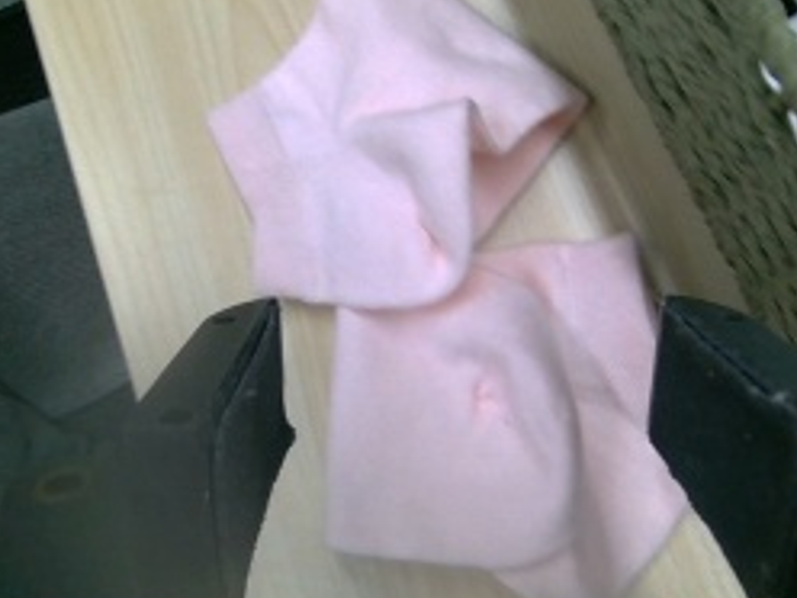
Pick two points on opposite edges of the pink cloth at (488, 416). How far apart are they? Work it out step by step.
Physical size ~ 8.5 cm
Opposite edges: (466, 280), (518, 591)
Size in the image = sqrt((518 - 466)**2 + (591 - 280)**2) = 315 px
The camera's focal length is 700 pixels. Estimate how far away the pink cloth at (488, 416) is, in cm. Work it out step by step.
Distance = focal length * physical size / size in the image = 700 * 8.5 / 315 = 18.9 cm
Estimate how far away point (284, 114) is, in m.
0.216
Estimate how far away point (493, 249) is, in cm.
19.8
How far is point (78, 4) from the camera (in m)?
0.237
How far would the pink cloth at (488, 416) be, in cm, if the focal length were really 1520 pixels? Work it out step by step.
Distance = focal length * physical size / size in the image = 1520 * 8.5 / 315 = 41.0 cm
